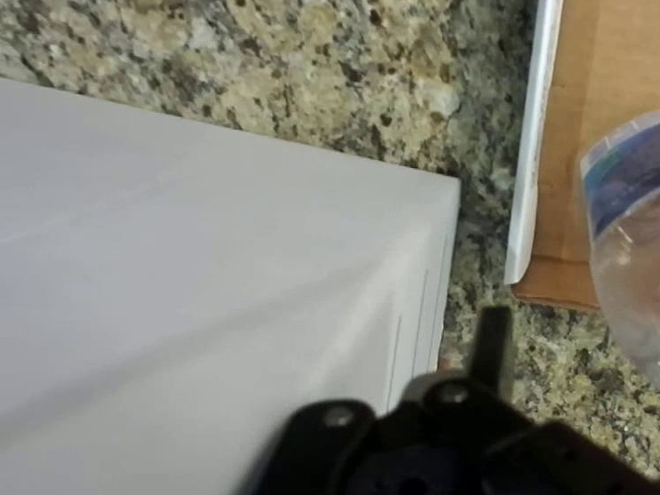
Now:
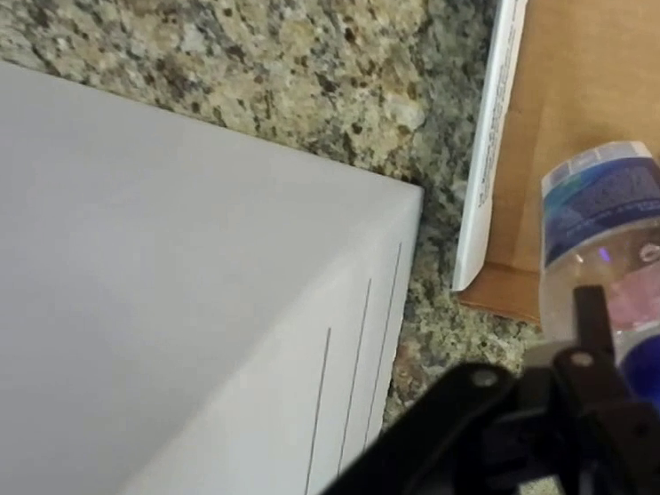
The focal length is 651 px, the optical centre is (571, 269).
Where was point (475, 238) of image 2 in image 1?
[529, 221]
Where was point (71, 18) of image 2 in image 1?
[65, 21]
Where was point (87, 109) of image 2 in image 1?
[84, 116]
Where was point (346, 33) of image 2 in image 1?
[372, 15]
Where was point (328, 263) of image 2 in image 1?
[393, 243]
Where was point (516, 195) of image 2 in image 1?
[561, 176]
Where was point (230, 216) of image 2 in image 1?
[273, 203]
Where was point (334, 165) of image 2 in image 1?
[362, 161]
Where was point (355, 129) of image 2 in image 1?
[384, 120]
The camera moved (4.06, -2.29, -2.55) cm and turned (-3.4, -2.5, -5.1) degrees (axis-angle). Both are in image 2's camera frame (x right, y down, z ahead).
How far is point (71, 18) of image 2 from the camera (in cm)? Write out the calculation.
Match in image 1: (65, 21)
Lens distortion: small
With the camera's turn undone = (65, 21) rotated by (3.4, 2.5, 5.1) degrees = (122, -59)
Shift in y = -59 - 18 = -77 px
Pixels from centre = -59 - 269 = -328 px
Depth = (focal length * move down - pixels from centre * move ahead) / shift = (651 * (-2.29) - (-328) * (-2.55)) / (-77) = (-1490.79 - 836.4) / (-77) = -2327.19 / (-77) = 30.2 cm
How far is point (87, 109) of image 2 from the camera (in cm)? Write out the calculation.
Match in image 1: (84, 116)
Lens distortion: small
With the camera's turn undone = (84, 116) rotated by (3.4, 2.5, 5.1) degrees = (136, 39)
Shift in y = 39 - 109 = -70 px
Pixels from centre = 39 - 269 = -230 px
Depth = (focal length * move down - pixels from centre * move ahead) / shift = (651 * (-2.29) - (-230) * (-2.55)) / (-70) = (-1490.79 - 586.5) / (-70) = -2077.29 / (-70) = 29.7 cm
